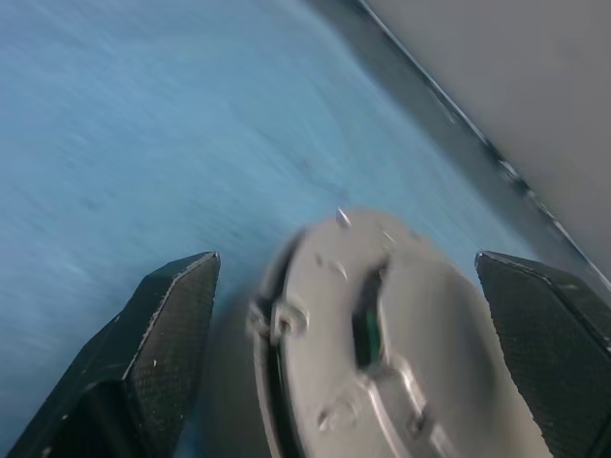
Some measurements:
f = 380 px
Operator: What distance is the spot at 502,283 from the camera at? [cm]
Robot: Somewhere near 9.0 cm.
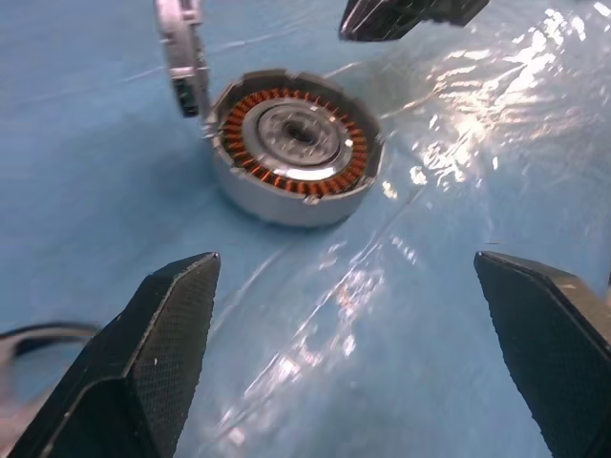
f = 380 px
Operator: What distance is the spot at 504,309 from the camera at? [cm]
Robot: Somewhere near 8.8 cm.
